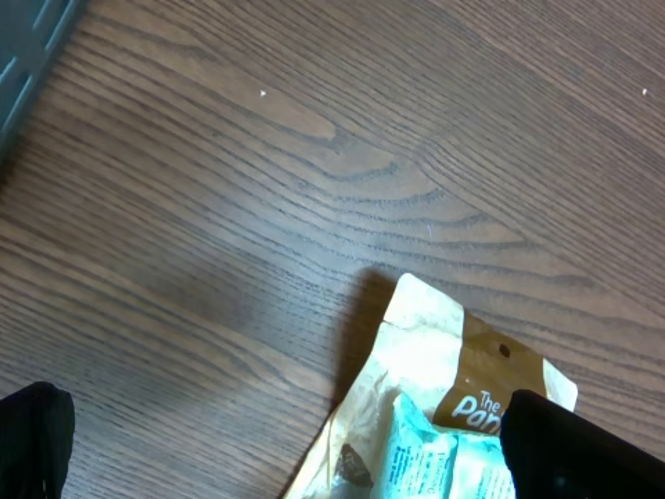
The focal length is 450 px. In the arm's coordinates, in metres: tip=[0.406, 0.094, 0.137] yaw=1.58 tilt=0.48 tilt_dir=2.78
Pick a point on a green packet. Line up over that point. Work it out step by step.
Green packet: at (442, 463)
Spot straight below the gripper: (229, 312)
Offset right in the picture ~ 0.089 m
Offset up in the picture ~ -0.060 m
Picture right, in the arm's axes = (cos(yaw), sin(yaw)) = (cos(1.58), sin(1.58)) = (-0.009, 1.000)
Picture up, in the arm's axes = (-sin(yaw), cos(yaw)) = (-1.000, -0.009)
Move = offset right * picture right + offset up * picture up = 0.089 * (-0.009, 1.000) + (-0.060) * (-1.000, -0.009) = (0.059, 0.090) m
New position = tip + move = (0.406, 0.094) + (0.059, 0.090) = (0.465, 0.184) m
Length of the move = sqrt(0.059**2 + 0.090**2) = 0.108 m
Lined up already (within 0.02 m)? 0.108 >= 0.02, so no
